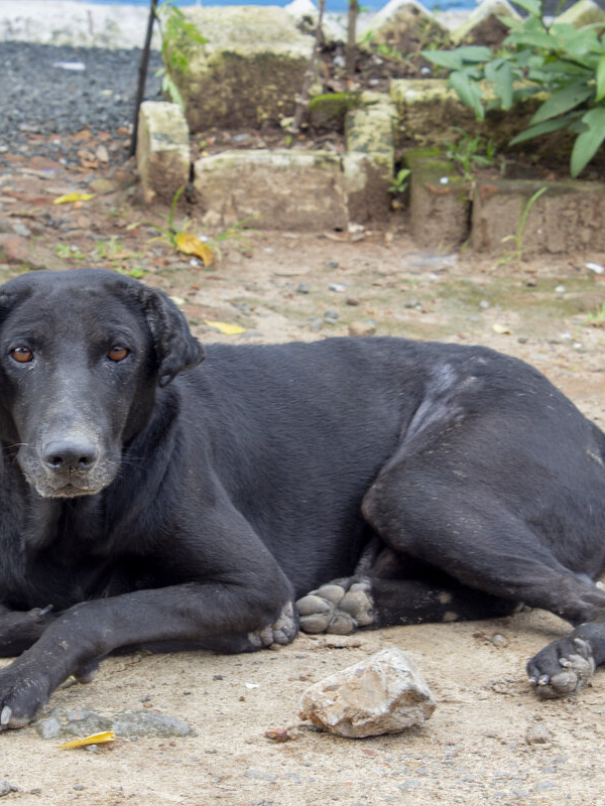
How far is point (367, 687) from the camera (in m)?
2.654
